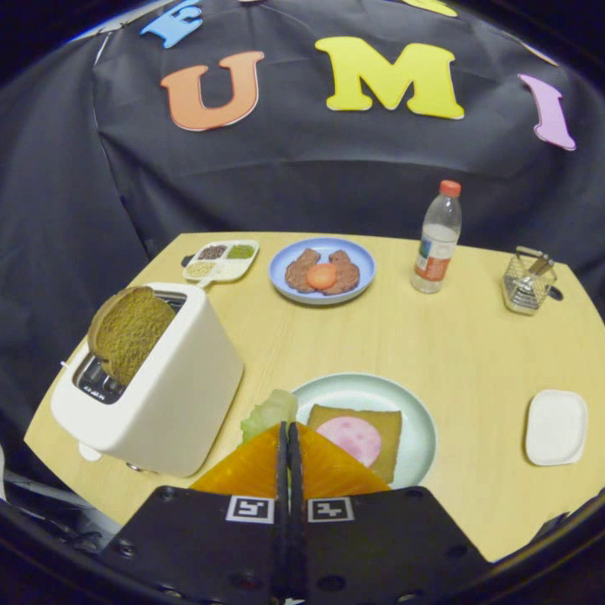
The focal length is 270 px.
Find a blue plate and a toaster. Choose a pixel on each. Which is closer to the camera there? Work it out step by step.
Blue plate: at (326, 244), depth ~ 58.9 cm
Toaster: at (147, 423), depth ~ 17.4 cm
Comparison: 17.4 < 58.9
Closer: toaster
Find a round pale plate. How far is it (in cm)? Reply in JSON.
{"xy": [349, 391], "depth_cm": 32.7}
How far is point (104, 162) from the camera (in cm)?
59.9
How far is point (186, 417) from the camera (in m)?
0.23
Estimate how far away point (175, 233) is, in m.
0.85
